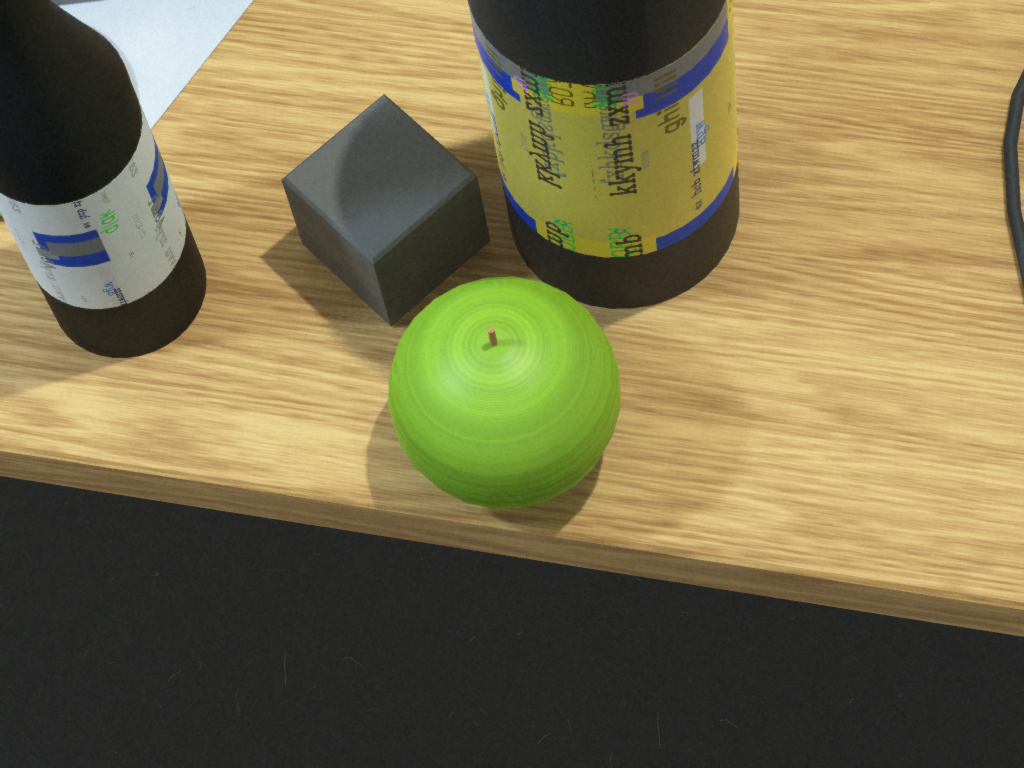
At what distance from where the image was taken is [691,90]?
0.902m

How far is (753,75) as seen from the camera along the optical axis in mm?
1057

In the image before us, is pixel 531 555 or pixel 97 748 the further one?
pixel 97 748

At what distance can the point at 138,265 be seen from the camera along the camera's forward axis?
3.200 feet

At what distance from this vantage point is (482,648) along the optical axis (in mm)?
1730

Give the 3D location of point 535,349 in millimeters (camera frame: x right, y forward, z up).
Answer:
(8, 929, 12)

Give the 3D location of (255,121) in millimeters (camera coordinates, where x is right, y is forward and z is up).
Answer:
(-101, 1069, 103)

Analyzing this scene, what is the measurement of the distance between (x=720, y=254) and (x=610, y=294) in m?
0.046

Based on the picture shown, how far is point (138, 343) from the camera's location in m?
1.019

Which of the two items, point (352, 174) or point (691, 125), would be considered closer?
point (691, 125)

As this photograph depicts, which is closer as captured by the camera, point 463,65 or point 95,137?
point 95,137

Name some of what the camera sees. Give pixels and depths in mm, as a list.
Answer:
- cube (387, 209): 986 mm

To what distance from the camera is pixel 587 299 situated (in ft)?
3.331

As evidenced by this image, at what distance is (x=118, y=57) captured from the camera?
91.9cm

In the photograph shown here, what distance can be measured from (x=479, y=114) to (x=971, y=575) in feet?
0.874

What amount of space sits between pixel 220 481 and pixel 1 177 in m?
0.151

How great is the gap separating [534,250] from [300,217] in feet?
0.290

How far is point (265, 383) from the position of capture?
101.7 centimetres
